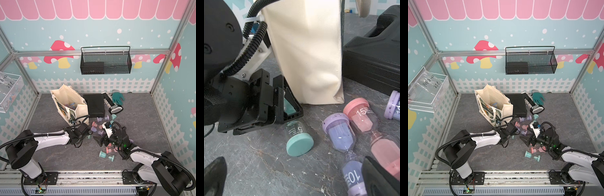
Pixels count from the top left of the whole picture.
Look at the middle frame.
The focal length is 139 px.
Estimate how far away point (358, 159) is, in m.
0.17
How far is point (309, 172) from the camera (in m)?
0.21
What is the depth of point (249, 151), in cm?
26.0
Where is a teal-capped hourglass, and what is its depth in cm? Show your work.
Location: (299, 140)
Edges: (288, 139), (312, 137)
Apparent span = sqrt((312 - 288)^2 + (139 - 137)^2) = 24 px
True span: about 3.6 cm
Depth = focal length * true span / apparent span = 139 * 3.6 / 24 = 20.9 cm
